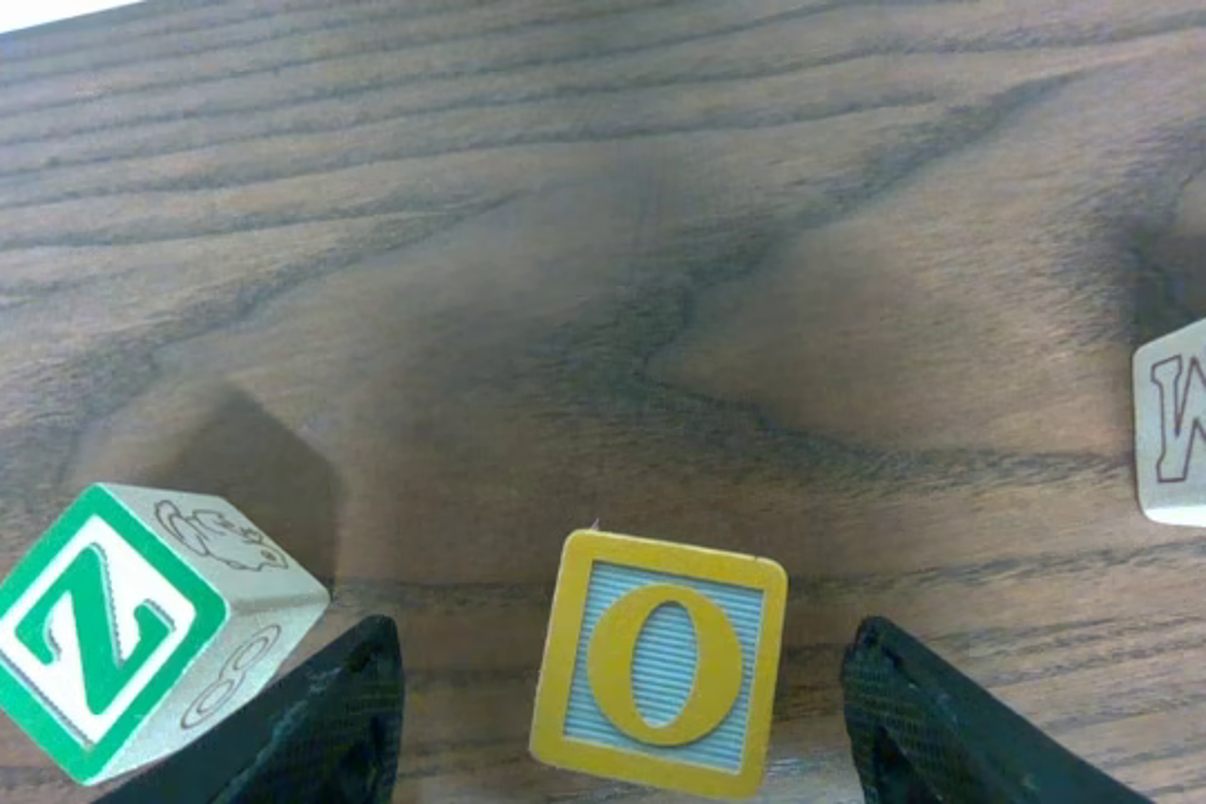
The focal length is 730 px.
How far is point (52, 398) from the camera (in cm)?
14.0
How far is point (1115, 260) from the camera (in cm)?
13.0
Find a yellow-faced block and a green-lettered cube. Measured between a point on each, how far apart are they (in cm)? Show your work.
Yellow-faced block: pixel (668, 610), depth ~ 9.4 cm
Green-lettered cube: pixel (144, 621), depth ~ 9.8 cm
Gap across the image ~ 7.1 cm
Depth gap = 9.8 - 9.4 = 0.4 cm
Straight-line distance = sqrt(gap across the image**2 + depth gap**2) = sqrt(7.1**2 + 0.4**2) = 7.1 cm
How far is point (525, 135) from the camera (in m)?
0.14
